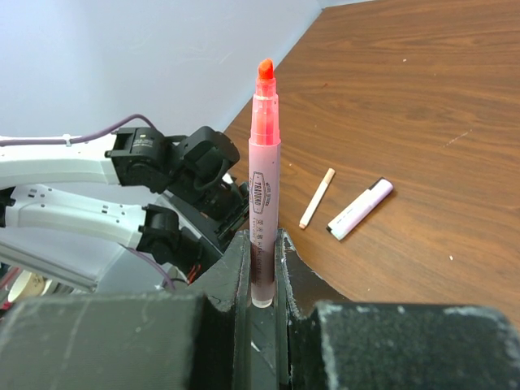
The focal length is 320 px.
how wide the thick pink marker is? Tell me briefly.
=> 0.011 m, roughly.
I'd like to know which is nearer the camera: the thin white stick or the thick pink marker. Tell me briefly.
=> The thick pink marker, I think.
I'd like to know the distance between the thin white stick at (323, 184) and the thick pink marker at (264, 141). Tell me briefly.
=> Estimated: 0.475 m.
